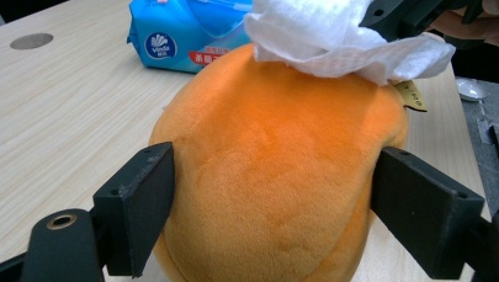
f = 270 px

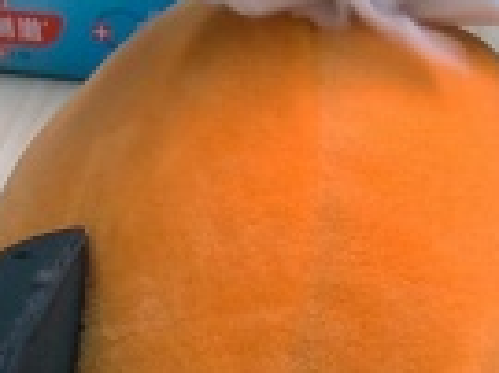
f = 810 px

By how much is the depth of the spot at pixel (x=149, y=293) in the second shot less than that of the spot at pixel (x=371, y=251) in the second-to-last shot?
0.081m.
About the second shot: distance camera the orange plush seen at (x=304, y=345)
0.077m.
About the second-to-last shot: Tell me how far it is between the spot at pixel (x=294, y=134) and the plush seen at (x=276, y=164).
0.010m.
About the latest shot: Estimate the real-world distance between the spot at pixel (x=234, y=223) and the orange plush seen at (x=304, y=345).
0.014m.
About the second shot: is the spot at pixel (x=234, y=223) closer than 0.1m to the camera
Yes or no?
Yes.
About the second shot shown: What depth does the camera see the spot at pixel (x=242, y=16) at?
0.095m.
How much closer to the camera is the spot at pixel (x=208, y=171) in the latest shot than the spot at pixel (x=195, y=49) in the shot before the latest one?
0.187m.
